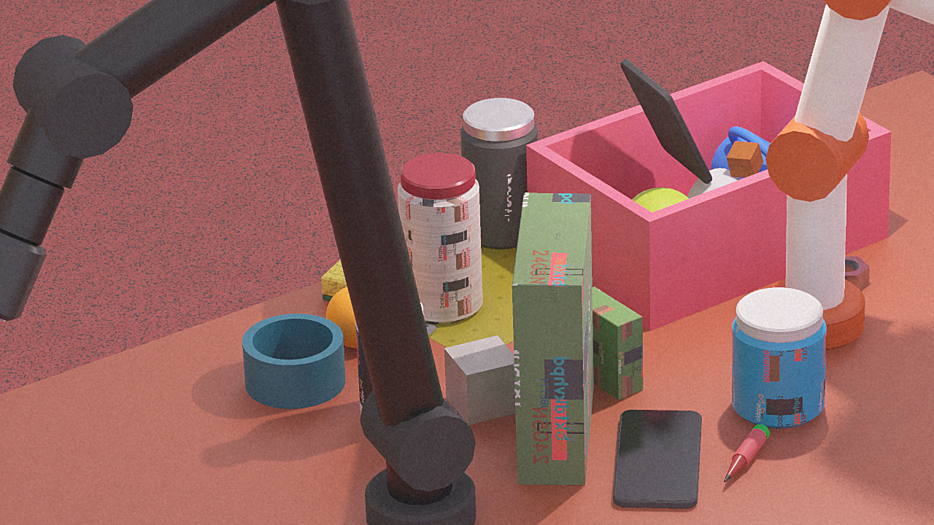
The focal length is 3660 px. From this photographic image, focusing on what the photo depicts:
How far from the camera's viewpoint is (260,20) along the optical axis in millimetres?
5649

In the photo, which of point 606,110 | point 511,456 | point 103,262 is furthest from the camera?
point 606,110

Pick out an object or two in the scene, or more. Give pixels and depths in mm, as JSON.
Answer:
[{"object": "phone", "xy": [657, 459], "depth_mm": 3309}]

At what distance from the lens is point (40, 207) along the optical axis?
2957 millimetres

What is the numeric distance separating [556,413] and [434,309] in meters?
0.313

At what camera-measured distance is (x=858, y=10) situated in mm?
3292

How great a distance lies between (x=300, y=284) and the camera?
16.171 ft

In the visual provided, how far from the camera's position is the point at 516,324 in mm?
3212

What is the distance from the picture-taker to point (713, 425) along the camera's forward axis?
337.2 centimetres

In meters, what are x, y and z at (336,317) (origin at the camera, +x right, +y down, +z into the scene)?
(-0.125, 0.052, 3.485)

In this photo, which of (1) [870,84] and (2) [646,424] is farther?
(1) [870,84]

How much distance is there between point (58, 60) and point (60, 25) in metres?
2.726

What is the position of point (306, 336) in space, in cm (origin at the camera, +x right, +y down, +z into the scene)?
(-15.3, 7.0, 347.9)

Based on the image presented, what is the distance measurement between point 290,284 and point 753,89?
131.5 centimetres

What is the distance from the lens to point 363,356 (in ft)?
11.019

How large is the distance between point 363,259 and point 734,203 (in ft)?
1.877

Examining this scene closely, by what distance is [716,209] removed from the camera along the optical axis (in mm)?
3512
